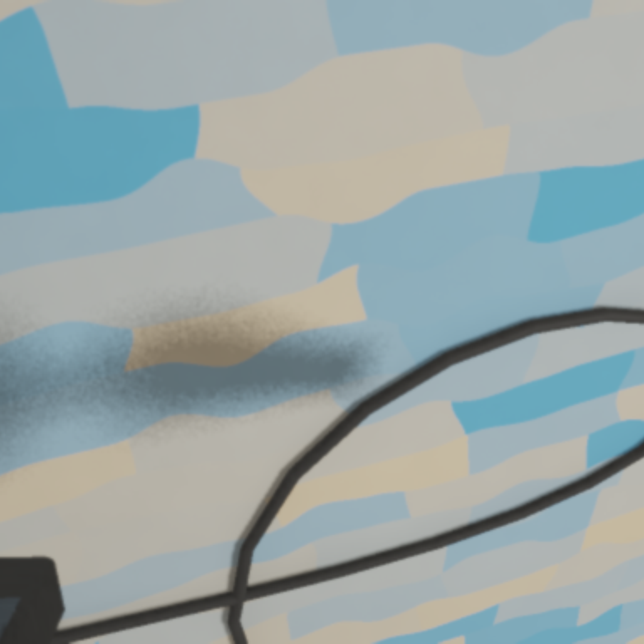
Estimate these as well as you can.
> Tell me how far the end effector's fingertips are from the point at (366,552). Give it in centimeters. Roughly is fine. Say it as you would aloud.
Ten centimetres.
